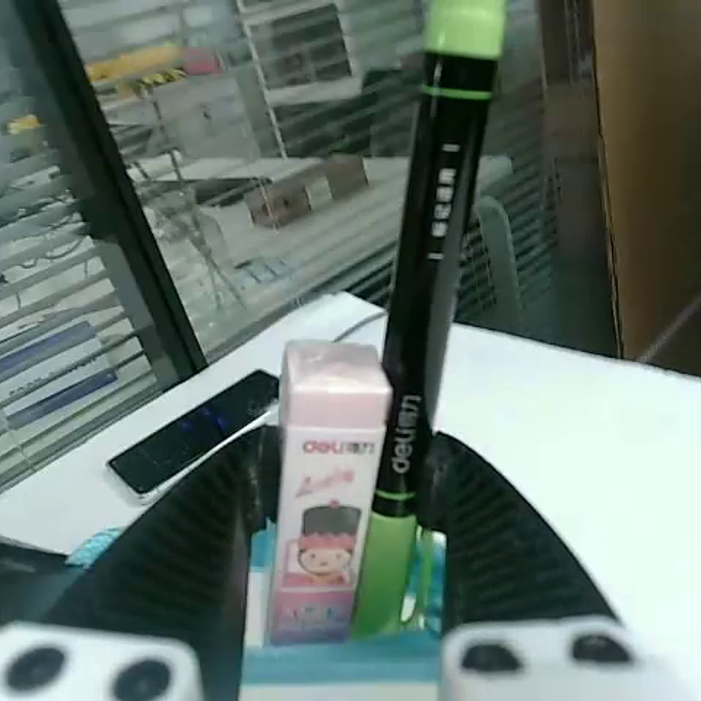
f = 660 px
Query: To pick up the pink-and-white eraser near (324,498), how wide is it across, in cm?
Result: 1.9
Query: Which is nearer to us in this shot, the green cap near (465,27) or the pink-and-white eraser near (324,498)?
Result: green cap
Query: How long is the pink-and-white eraser near (324,498), as best you can tell, in cm?
Result: 6.5
